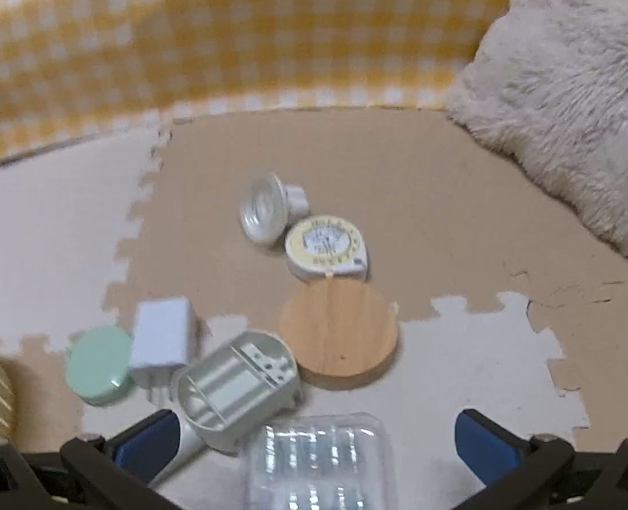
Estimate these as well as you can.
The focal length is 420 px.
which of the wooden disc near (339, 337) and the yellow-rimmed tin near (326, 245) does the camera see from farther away the yellow-rimmed tin
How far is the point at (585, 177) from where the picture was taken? approx. 0.296 m
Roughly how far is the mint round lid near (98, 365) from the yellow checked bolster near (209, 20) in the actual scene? approx. 0.327 m
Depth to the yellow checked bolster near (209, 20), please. approx. 0.363 m
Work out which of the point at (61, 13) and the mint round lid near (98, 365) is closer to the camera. the mint round lid near (98, 365)
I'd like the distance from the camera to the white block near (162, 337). approx. 0.224 m
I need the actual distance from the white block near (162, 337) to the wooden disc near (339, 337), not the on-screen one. approx. 0.099 m
